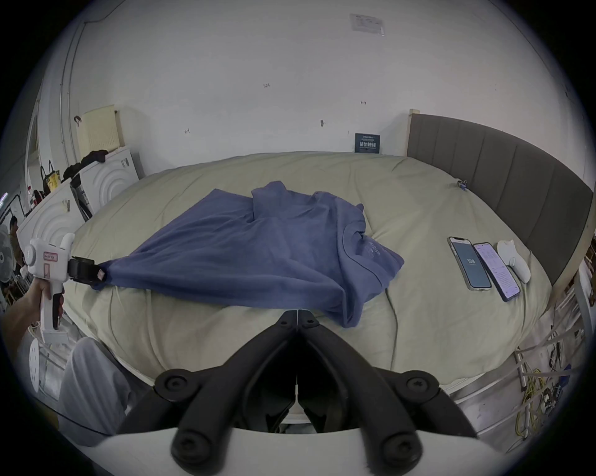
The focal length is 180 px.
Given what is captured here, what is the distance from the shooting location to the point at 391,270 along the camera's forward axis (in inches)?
8.94

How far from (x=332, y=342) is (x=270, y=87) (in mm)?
1267

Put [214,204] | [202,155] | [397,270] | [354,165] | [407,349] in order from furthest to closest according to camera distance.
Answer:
[202,155] > [354,165] > [214,204] > [397,270] > [407,349]

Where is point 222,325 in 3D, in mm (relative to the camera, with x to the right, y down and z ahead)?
(-100, 116, 201)

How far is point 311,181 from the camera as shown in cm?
54.8

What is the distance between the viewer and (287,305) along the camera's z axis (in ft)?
0.687

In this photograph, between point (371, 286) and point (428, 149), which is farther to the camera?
point (428, 149)

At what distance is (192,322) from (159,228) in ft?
1.091

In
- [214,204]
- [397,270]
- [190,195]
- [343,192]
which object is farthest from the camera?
[190,195]

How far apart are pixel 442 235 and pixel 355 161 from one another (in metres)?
0.551

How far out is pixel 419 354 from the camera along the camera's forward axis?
153mm

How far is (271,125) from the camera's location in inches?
39.00

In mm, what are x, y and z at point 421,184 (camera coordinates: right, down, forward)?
(433, -190, 502)

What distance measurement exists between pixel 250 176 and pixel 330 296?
57.4 centimetres

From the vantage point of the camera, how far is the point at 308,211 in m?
0.353

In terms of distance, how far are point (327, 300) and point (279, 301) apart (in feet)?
0.193

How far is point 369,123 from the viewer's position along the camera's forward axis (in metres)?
0.940

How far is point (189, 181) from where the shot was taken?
689 mm

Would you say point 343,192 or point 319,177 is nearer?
point 343,192

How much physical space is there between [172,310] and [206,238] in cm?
14.3

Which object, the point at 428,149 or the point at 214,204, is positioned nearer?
the point at 214,204

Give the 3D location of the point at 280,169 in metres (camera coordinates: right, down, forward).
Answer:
(-0.071, -0.283, 0.683)

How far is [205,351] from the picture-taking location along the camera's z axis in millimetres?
172
